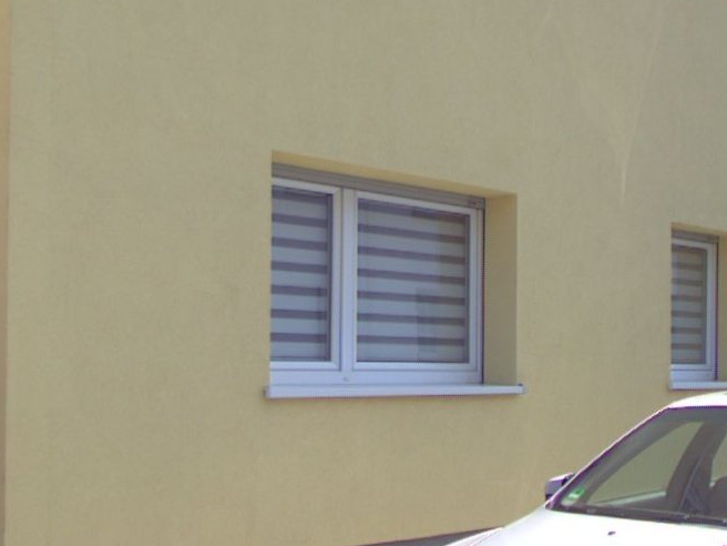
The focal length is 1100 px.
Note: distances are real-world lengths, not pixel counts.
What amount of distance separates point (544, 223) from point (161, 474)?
125 inches

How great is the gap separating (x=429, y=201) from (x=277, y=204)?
1160 millimetres

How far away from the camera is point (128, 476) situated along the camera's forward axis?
4750 mm

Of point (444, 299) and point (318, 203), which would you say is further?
point (444, 299)

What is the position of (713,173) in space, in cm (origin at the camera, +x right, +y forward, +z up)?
(260, 861, 70)

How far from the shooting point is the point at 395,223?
657 cm

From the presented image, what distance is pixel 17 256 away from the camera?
4.42 metres

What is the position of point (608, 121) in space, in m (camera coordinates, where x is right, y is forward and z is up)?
(1.62, 7.61, 0.96)

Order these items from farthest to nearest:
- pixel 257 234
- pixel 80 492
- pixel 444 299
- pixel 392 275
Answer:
pixel 444 299
pixel 392 275
pixel 257 234
pixel 80 492

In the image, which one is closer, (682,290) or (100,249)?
(100,249)

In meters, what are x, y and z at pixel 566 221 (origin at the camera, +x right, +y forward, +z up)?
(1.29, 7.23, 0.31)

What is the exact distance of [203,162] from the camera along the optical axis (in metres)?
5.16

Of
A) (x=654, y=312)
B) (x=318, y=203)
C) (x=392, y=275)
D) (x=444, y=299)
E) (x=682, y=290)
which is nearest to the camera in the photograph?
(x=318, y=203)

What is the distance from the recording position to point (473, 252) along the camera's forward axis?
7.00 m

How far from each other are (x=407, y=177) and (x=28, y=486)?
290 cm

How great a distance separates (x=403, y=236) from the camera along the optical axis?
6.68m

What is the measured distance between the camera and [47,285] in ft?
14.8

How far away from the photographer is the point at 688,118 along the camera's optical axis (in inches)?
329

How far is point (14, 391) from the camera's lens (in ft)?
14.4

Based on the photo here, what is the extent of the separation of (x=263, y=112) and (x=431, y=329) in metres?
1.95

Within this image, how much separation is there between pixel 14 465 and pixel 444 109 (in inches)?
127

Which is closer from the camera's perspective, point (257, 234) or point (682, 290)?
point (257, 234)

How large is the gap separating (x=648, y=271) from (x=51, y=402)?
4760mm
